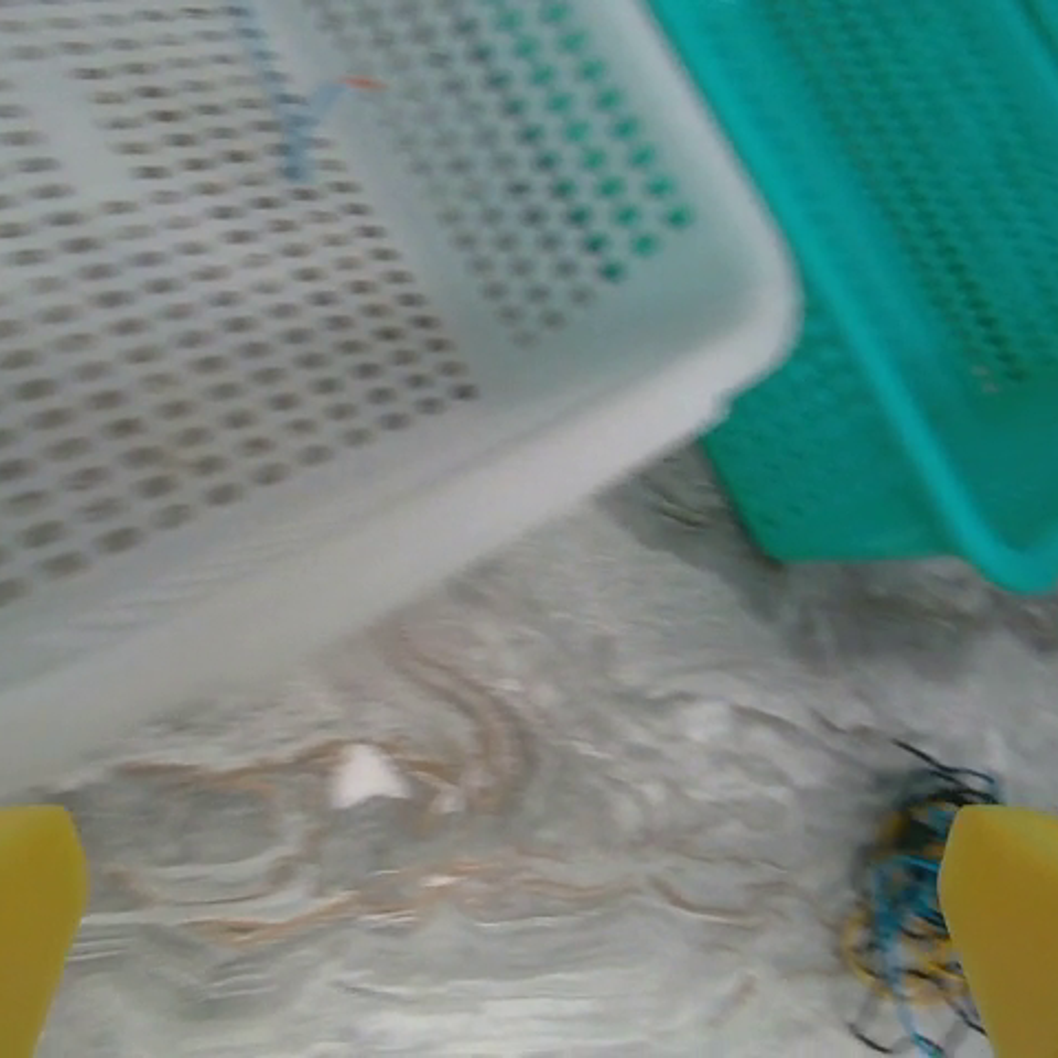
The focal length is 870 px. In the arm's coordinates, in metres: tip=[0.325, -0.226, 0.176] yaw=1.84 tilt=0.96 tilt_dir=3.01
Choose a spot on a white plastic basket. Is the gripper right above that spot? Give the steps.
White plastic basket: at (210, 320)
Where the gripper would land: (212, 882)
Gap right in the picture ≈ -0.023 m
Gap up in the picture ≈ 0.160 m
Picture right, in the arm's axes = (cos(yaw), sin(yaw)) = (cos(1.84), sin(1.84)) = (-0.266, 0.964)
Picture up, in the arm's axes = (-sin(yaw), cos(yaw)) = (-0.964, -0.266)
Move = gap right × picture right + gap up × picture up = -0.023 × (-0.266, 0.964) + 0.160 × (-0.964, -0.266) = (-0.148, -0.065) m
Target = tip + move = (0.325, -0.226) + (-0.148, -0.065) = (0.177, -0.291) m
Length of the move = √((-0.148)² + (-0.065)²) = 0.162 m
Lined up (within 0.02 m)? 0.162 ≥ 0.02, so no
